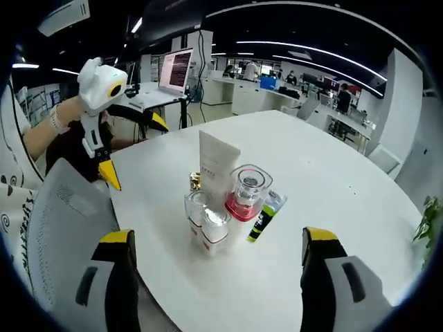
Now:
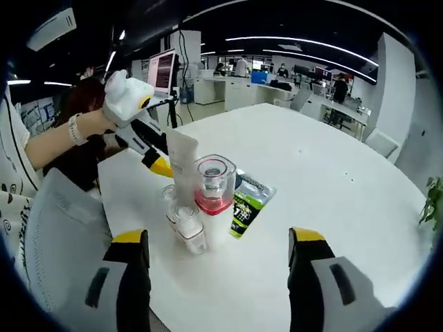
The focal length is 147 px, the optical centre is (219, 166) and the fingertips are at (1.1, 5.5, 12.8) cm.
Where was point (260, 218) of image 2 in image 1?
[273, 224]
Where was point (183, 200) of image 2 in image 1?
[214, 205]
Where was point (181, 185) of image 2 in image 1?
[212, 190]
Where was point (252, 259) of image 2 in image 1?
[265, 263]
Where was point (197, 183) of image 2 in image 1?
[231, 190]
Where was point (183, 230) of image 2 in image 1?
[210, 235]
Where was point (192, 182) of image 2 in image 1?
[225, 188]
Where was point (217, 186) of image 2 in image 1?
[251, 195]
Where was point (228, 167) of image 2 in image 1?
[265, 179]
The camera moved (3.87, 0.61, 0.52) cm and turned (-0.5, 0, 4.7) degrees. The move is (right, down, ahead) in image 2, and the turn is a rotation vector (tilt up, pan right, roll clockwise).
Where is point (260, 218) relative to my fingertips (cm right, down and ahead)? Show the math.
Same point in image 1: (273, 224)
Lens distortion: too large to triangulate
Depth: about 27.2 cm
Right of the camera: about 8.2 cm
Down from the camera: about 10.4 cm
Offset = (right, down, depth) - fingertips = (8.2, 10.4, 27.2) - (1.1, 5.5, 12.8) = (7.1, 4.9, 14.4) cm
Would the fingertips close on that exact spot? no
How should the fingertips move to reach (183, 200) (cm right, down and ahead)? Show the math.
Same point in image 1: (214, 205)
Lens distortion: small
With the camera's turn undone = (214, 205) rotated by (0.5, 0, -4.7) degrees = (217, 204)
Parallax in x = 217 - 183 = 34 px
Pixels from centre = 217 - 219 = -2 px
Depth = (focal length * move right - pixels from centre * move ahead) / parallax = (147 * 3.87 - (-2) * 0.52) / 34 = (568.89 - (-1.04)) / 34 = 569.93 / 34 = 16.8 cm
Right of the camera: about -4.3 cm
Down from the camera: about 4.0 cm
Offset = (right, down, depth) - fingertips = (-4.3, 4.0, 16.8) - (1.1, 5.5, 12.8) = (-5.4, -1.5, 4.0) cm
Would the fingertips close on that exact spot? no
